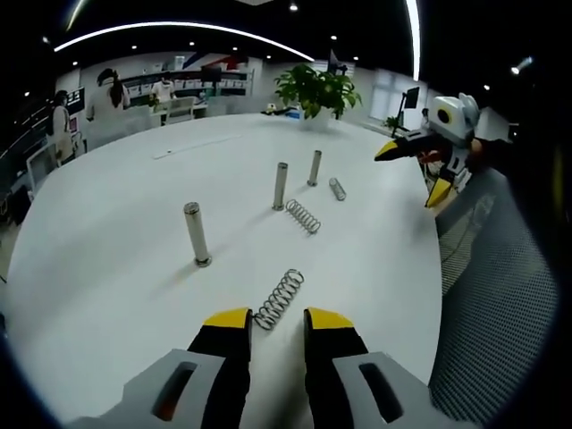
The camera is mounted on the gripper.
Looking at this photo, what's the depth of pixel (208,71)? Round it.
Approximately 290 cm
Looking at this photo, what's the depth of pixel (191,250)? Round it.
Approximately 17 cm
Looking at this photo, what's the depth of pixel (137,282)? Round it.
Approximately 12 cm
